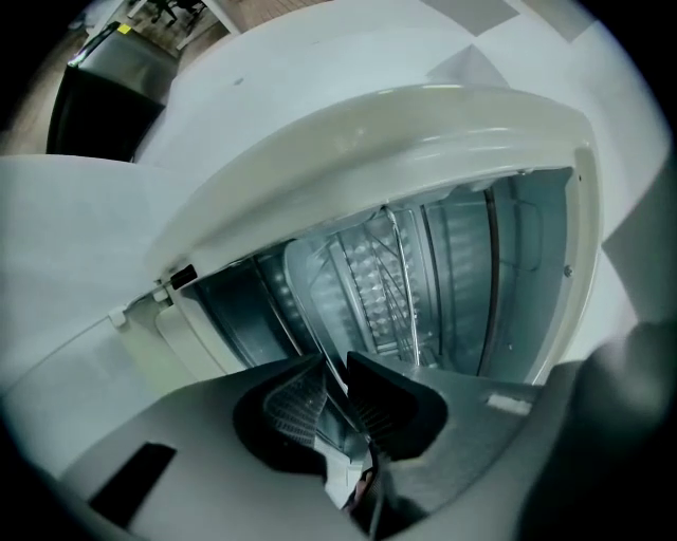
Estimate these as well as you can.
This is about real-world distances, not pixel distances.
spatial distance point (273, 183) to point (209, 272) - 1.8 in.
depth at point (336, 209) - 1.7 in.
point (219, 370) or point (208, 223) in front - Point (208, 223).
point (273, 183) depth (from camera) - 1.5 in.
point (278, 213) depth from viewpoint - 1.7 in.
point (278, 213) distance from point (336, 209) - 0.7 in.
